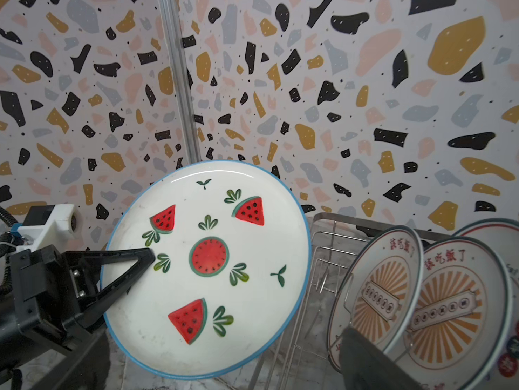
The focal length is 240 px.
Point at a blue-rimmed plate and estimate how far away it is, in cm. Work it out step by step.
Location: (213, 302)
Endpoints: (205, 378), (211, 161)
Span in pixels = sqrt((211 - 205)**2 + (378 - 161)**2) = 217 px
True span ~ 20.4 cm
Distance = focal length * true span / span in pixels = 240 * 20.4 / 217 = 22.6 cm
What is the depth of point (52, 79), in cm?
47.8
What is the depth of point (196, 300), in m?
0.212
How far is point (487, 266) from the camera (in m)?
0.225
